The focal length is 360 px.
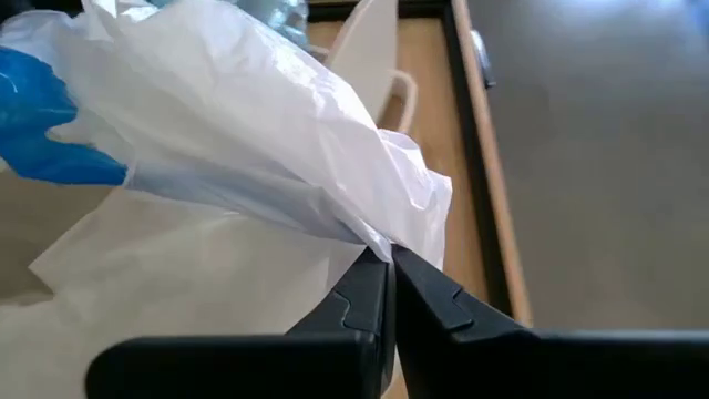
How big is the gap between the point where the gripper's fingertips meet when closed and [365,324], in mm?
49

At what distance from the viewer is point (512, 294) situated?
0.39 meters

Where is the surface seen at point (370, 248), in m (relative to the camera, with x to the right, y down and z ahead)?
(0.005, 0.013, 0.099)

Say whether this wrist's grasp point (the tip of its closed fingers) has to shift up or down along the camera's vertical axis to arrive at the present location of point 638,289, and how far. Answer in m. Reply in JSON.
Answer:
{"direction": "down", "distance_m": 0.271}

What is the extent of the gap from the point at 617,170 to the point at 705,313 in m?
0.52

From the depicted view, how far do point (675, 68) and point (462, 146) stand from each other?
1.67 meters

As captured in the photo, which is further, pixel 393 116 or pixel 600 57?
pixel 600 57

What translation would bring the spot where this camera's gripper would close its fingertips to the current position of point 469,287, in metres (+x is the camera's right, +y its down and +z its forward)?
(0.122, 0.082, 0.302)

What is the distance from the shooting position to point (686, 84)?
1.47 meters

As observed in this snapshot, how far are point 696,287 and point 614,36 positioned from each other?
1.09 meters

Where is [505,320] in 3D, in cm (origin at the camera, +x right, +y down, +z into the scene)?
(2.6, 2.1, 6.2)

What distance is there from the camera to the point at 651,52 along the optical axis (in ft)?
5.06

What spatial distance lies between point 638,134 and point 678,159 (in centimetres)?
15.8

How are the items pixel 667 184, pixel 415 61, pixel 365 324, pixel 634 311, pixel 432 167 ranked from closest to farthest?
pixel 365 324 < pixel 432 167 < pixel 415 61 < pixel 634 311 < pixel 667 184

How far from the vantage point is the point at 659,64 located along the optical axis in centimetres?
151.5

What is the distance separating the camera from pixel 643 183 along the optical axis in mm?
1291

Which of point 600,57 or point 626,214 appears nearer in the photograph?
point 626,214

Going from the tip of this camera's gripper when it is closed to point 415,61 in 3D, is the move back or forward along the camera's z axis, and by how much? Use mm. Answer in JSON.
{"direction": "forward", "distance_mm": 438}

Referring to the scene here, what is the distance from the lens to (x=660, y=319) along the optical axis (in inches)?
43.61

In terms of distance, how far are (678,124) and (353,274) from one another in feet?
6.09

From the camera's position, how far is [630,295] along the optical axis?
1.13 m

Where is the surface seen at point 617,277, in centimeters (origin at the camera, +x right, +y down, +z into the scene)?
(85.5, 25.2, 115.1)

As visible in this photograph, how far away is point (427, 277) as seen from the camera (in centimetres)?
8.1

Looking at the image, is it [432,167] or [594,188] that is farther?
[594,188]

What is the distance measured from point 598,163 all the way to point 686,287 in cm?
48.2

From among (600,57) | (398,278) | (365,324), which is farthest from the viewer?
(600,57)

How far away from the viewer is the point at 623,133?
4.507 feet
